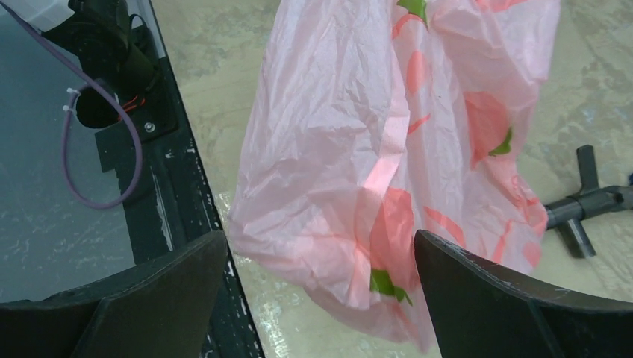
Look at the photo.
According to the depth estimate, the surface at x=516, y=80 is 169 mm from the camera.
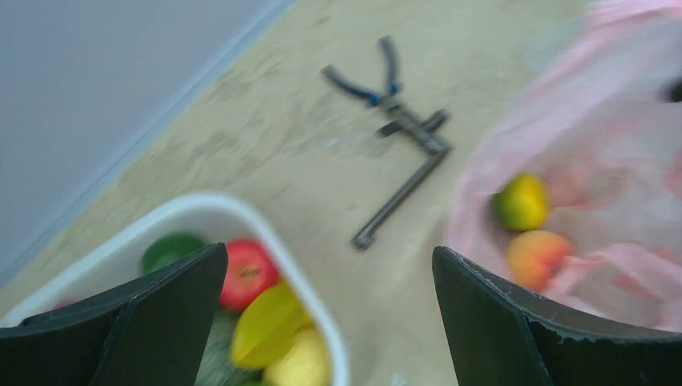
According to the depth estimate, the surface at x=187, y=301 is 111 mm from the camera.
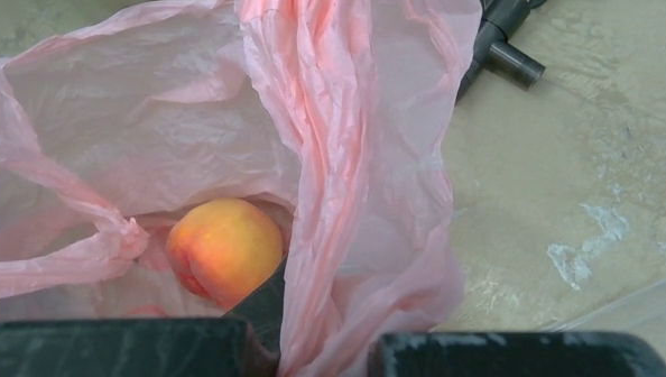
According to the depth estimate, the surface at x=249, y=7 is 90 mm from the camera.
